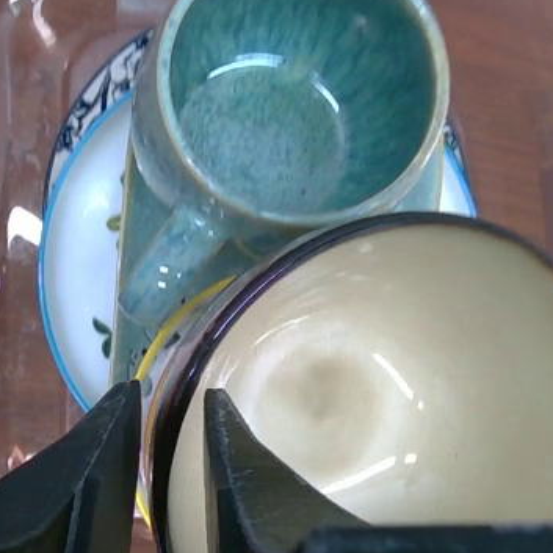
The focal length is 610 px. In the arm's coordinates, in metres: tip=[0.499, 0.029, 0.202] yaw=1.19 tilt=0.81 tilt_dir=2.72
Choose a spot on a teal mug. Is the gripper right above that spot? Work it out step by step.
Teal mug: at (290, 105)
Going straight down, the gripper lands at: (170, 399)
Error right in the picture ~ 0.050 m
Error up in the picture ~ 0.101 m
Picture right, in the arm's axes = (cos(yaw), sin(yaw)) = (cos(1.19), sin(1.19)) = (0.372, 0.928)
Picture up, in the arm's axes = (-sin(yaw), cos(yaw)) = (-0.928, 0.372)
Move = error right * picture right + error up * picture up = 0.050 * (0.372, 0.928) + 0.101 * (-0.928, 0.372) = (-0.075, 0.084) m
New position = tip + move = (0.499, 0.029) + (-0.075, 0.084) = (0.424, 0.113) m
Distance to move = sqrt((-0.075)**2 + 0.084**2) = 0.113 m
Lined up (within 0.02 m)? 0.113 >= 0.02, so no
